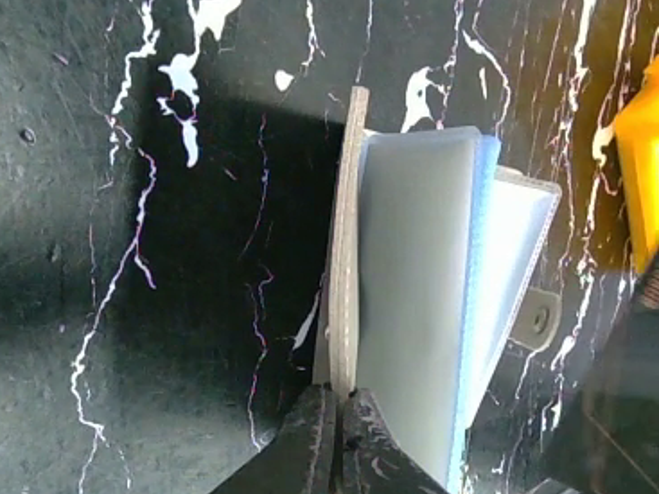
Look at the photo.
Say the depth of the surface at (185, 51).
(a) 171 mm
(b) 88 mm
(a)
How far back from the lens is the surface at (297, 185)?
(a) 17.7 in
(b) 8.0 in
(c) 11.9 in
(b)
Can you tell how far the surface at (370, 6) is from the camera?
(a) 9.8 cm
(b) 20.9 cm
(b)
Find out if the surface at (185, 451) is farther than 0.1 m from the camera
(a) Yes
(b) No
(a)
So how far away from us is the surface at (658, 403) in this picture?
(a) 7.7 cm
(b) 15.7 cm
(b)
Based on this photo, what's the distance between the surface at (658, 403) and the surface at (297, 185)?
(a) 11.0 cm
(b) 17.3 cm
(a)
